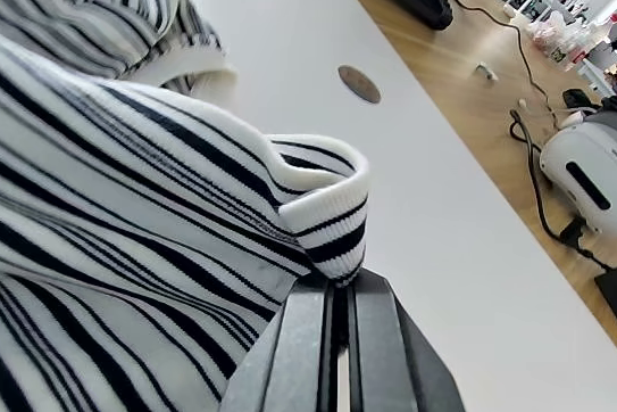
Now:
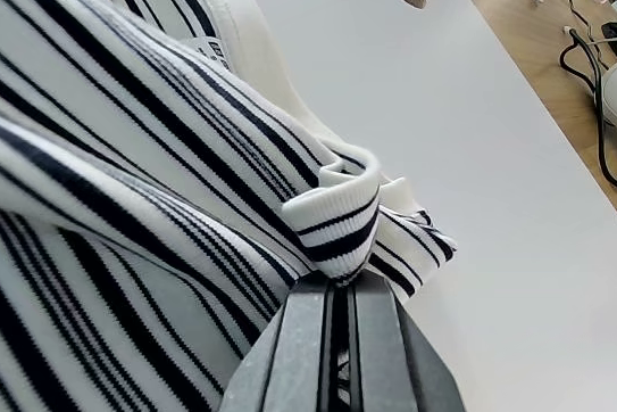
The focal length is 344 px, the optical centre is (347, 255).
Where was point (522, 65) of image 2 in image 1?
[469, 140]
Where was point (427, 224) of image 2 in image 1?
hidden
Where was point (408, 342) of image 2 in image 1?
on the gripper
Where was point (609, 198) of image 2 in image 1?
[549, 250]
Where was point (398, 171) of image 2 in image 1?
hidden
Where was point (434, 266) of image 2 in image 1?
hidden
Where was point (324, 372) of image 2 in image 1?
on the gripper
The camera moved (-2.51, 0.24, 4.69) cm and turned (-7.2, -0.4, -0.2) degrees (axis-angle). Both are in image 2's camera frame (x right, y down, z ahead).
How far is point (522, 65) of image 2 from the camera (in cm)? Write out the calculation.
In image 1: (469, 140)
Lens distortion: small
Without the rotation = (469, 140) rotated by (7.2, 0.4, 0.2) degrees = (479, 90)
Disparity in x = 479 - 522 = -43 px
Pixels from centre = 479 - 347 = 132 px
Depth = (focal length * move right - pixels from centre * move ahead) / disparity = (344 * (-2.51) - 132 * 4.69) / (-43) = (-863.44 - 619.08) / (-43) = -1482.52 / (-43) = 34.5 cm
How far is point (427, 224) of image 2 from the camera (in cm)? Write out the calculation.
In image 1: hidden, so can't triangulate
Depth by eye ~ 14.1 cm
